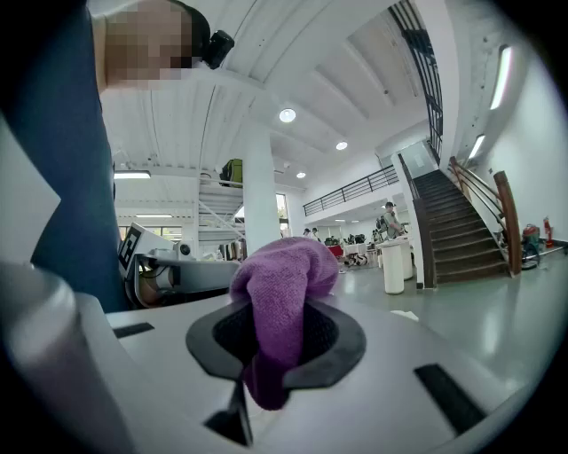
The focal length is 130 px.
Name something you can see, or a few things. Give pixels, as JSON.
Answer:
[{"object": "bunched purple microfibre cloth", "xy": [282, 285]}]

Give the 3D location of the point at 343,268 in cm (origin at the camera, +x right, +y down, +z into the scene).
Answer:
(198.2, 145.5, 400.2)

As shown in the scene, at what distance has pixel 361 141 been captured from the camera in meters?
5.41

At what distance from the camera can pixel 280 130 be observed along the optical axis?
15.682 ft

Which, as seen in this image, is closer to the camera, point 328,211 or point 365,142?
point 365,142

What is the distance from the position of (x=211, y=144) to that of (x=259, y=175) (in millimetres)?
1353

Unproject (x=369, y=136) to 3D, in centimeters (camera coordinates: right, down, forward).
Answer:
(414.3, -408.8, 500.8)

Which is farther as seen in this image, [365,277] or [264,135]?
[365,277]

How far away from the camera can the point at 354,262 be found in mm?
4125

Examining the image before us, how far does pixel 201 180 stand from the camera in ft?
3.76

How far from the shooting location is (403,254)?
1.53 meters

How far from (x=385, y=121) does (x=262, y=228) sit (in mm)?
7291

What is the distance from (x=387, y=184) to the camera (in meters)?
4.77

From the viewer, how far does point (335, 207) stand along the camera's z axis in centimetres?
691.7

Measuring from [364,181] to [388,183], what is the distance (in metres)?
1.14

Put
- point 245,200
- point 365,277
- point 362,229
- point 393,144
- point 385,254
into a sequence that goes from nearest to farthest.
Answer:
point 245,200 < point 385,254 < point 365,277 < point 393,144 < point 362,229

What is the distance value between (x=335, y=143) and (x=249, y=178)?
630.4cm

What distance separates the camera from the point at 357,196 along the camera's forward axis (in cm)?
592.6
